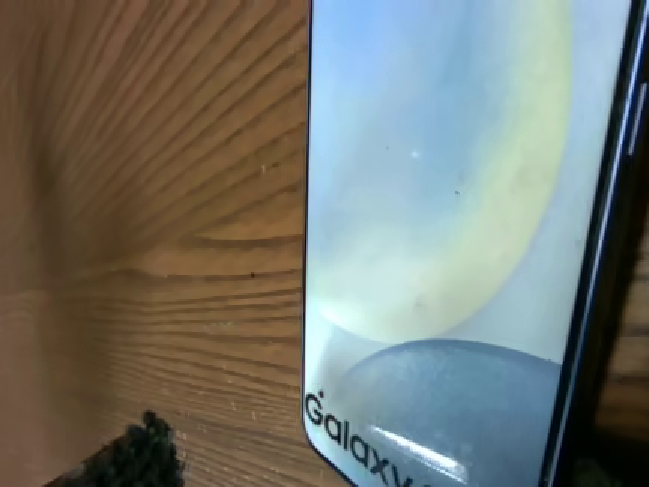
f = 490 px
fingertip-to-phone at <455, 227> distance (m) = 0.05
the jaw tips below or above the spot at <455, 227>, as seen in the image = below
